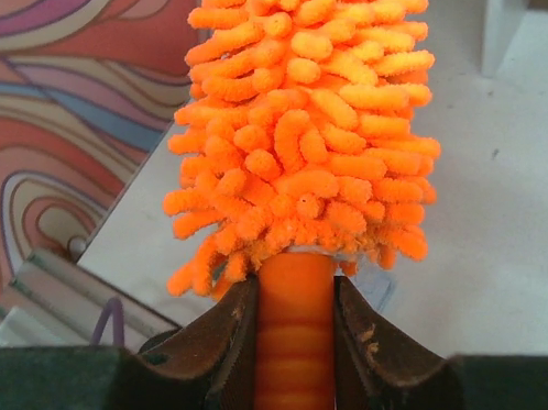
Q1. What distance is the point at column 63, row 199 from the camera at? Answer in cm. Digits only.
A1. 48.6

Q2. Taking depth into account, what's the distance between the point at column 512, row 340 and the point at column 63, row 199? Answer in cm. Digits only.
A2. 45.0

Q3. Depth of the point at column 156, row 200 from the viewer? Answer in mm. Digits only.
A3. 447

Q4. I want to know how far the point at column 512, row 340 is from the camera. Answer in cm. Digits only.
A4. 27.2

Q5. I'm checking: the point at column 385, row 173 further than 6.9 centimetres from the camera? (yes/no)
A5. yes

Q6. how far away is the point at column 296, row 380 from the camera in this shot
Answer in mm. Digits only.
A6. 112

